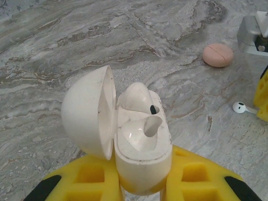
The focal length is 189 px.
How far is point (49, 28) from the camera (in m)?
0.409
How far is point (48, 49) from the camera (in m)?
0.360
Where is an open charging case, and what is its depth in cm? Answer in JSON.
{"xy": [142, 148], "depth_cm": 6.1}
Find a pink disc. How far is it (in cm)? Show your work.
Pixel: (218, 55)
Opposite edges: (202, 55), (233, 55)
Apparent span = 233 - 202 = 31 px
Real span ≈ 4.9 cm
Distance = focal length · real span / apparent span = 189 · 4.9 / 31 = 29.9 cm
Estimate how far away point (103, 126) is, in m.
0.060
